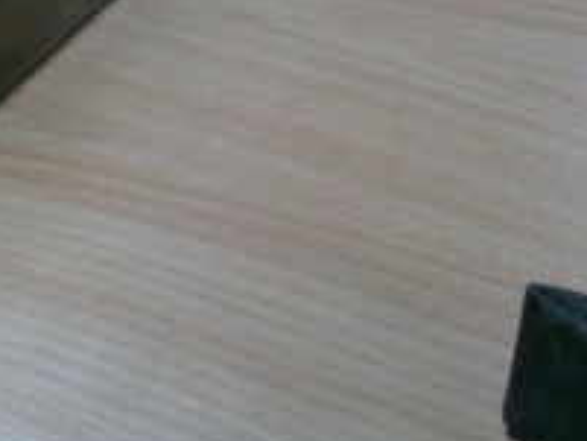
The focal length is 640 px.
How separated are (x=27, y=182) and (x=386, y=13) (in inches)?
6.39

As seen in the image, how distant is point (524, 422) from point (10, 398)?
11.2cm

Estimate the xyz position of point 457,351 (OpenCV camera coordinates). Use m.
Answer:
(0.040, 0.033, 0.165)

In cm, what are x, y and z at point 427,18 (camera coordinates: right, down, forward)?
(5.2, -8.0, 27.3)

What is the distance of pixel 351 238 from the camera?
0.617 feet

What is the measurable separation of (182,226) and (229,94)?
0.215 ft

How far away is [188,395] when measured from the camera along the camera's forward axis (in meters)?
0.15

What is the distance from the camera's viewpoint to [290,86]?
0.775 ft

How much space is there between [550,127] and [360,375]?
0.12 metres

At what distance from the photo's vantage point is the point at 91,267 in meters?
0.17

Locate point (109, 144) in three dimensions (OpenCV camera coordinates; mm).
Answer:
(-61, -25, 207)

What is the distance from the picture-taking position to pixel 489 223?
0.647ft

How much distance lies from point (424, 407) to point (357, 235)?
0.180ft

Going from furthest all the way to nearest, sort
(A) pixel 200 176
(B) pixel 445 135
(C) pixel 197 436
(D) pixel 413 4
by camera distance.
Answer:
(D) pixel 413 4 → (B) pixel 445 135 → (A) pixel 200 176 → (C) pixel 197 436

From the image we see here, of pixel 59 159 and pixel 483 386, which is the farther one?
pixel 59 159

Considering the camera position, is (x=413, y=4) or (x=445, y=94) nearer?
(x=445, y=94)

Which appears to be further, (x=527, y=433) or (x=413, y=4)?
(x=413, y=4)

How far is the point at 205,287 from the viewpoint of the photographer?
171 millimetres

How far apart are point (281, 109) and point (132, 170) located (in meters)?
0.06

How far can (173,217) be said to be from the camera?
187 millimetres

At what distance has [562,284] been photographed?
0.18 metres

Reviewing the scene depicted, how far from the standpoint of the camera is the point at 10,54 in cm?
21.3

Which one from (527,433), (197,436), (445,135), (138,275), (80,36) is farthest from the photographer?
(80,36)
